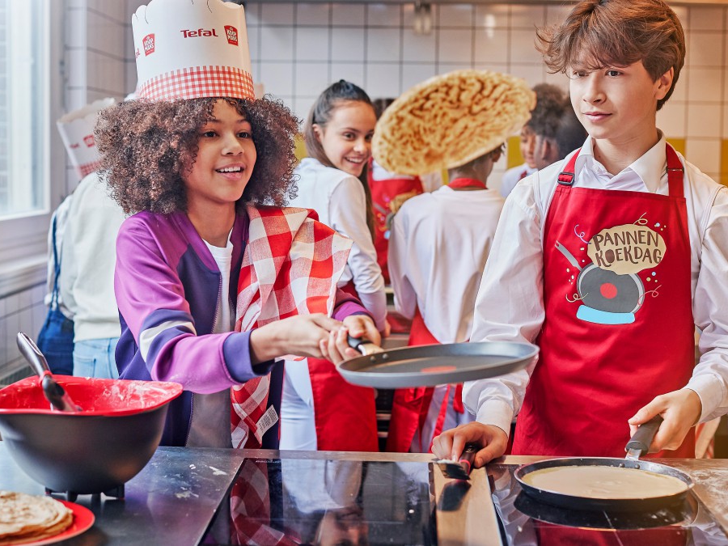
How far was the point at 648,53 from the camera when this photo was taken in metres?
1.60

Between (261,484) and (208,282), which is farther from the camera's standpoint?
(208,282)

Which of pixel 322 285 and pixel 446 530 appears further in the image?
pixel 322 285

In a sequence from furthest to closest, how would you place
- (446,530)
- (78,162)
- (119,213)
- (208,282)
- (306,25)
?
(306,25) → (78,162) → (119,213) → (208,282) → (446,530)

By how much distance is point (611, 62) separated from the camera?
5.25 feet

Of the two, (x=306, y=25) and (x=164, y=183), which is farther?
(x=306, y=25)

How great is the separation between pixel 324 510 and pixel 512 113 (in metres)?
1.83

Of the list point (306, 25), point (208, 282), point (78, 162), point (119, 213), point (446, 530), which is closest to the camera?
point (446, 530)

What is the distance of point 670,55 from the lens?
1.63m

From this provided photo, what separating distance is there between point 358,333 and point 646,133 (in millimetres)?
745

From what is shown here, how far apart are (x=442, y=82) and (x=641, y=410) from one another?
61.8 inches

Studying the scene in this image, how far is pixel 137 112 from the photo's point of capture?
5.38ft

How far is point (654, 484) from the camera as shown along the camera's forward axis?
4.13 feet

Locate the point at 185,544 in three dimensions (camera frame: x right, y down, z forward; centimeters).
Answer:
(-20, 31, 106)

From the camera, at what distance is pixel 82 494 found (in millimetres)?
1175

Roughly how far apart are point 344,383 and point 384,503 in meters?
1.43

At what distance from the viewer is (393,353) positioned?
1200 mm

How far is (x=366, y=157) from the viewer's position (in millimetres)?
3004

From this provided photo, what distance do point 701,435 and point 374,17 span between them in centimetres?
268

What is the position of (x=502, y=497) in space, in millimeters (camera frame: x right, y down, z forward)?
(184, 297, 1246)

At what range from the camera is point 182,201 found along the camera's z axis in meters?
1.63

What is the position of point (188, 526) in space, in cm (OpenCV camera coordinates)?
(-21, 31, 112)

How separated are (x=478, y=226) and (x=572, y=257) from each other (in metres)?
1.06
